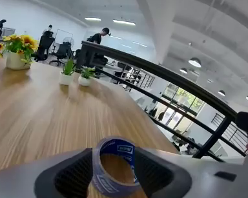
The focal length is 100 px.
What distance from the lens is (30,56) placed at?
0.980ft

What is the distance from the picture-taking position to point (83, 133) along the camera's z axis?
0.19m

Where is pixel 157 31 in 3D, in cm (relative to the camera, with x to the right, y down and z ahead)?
(106.0, -208.7, 265.4)

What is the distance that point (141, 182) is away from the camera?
89mm

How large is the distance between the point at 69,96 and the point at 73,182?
11.20 inches

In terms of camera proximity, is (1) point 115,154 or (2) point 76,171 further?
(1) point 115,154

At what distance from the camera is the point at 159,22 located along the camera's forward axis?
7.556 ft

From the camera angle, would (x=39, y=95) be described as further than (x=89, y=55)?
No

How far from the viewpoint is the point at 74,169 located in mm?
68

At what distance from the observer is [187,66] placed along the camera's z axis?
502.1 cm

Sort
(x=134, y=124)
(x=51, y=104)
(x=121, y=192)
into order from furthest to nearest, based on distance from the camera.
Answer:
(x=134, y=124)
(x=51, y=104)
(x=121, y=192)

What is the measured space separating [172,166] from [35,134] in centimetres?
20.8

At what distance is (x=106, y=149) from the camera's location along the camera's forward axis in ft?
0.53

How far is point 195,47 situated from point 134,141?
19.746 ft

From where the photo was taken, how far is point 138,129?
0.30 metres

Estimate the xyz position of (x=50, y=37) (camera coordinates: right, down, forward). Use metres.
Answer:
(-1.899, -1.658, 1.932)

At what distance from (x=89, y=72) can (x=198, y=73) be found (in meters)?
6.45
